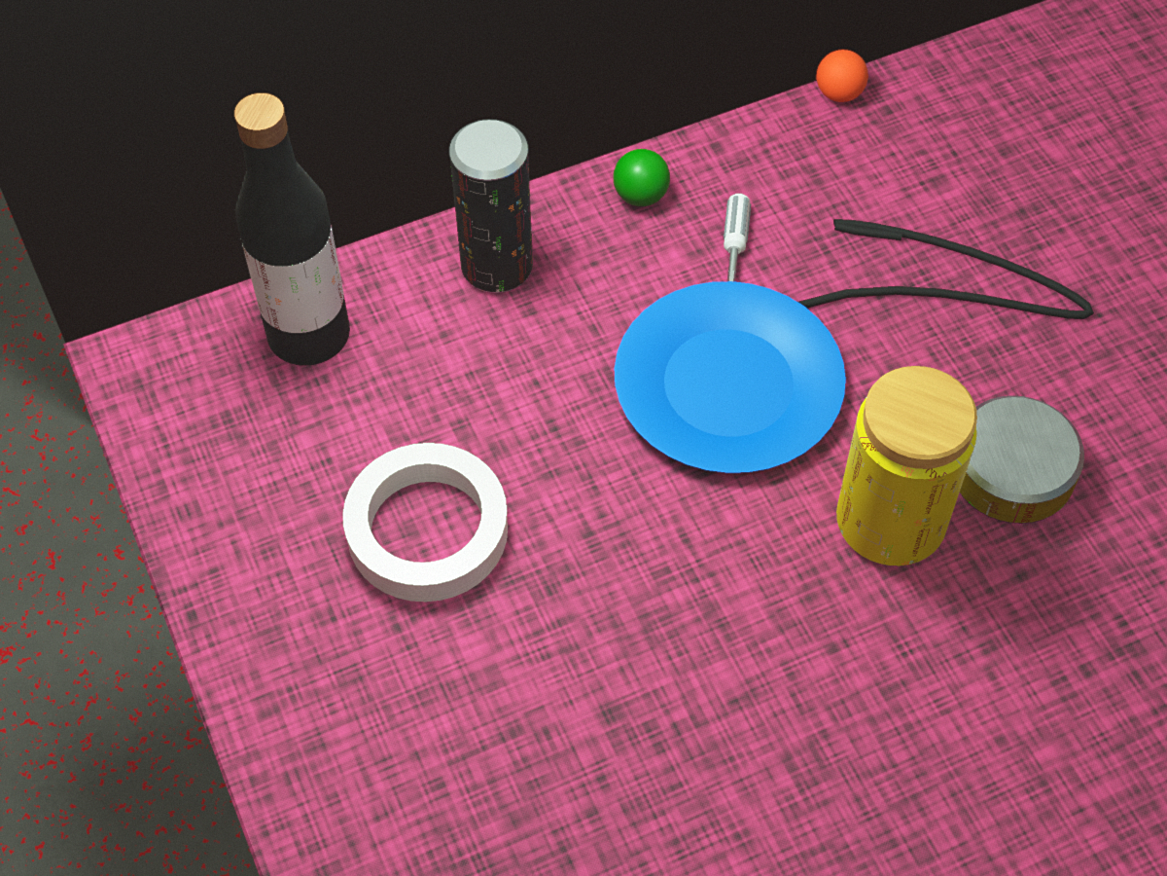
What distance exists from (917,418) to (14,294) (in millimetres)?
1316

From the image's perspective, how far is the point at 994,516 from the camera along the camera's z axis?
4.025ft

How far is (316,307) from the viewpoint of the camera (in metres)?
1.251

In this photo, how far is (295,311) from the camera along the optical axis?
4.096ft

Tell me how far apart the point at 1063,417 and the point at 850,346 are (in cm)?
16.1

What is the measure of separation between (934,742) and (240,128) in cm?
57.4

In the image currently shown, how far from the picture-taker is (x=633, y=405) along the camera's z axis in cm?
126.8

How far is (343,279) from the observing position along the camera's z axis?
52.90 inches

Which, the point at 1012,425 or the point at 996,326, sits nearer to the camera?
the point at 1012,425

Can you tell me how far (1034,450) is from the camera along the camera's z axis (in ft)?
4.008

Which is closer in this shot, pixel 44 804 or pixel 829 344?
pixel 829 344

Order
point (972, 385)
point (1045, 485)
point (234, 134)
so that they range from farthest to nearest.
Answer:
1. point (234, 134)
2. point (972, 385)
3. point (1045, 485)

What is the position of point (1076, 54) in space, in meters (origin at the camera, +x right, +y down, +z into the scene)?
(0.393, -0.305, 1.461)

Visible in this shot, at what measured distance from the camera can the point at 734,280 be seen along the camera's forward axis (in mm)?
1330

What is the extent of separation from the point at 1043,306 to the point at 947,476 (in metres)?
0.258

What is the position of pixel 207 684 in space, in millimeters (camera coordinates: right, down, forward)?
(-240, 158, 1171)

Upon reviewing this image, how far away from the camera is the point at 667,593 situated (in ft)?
3.953
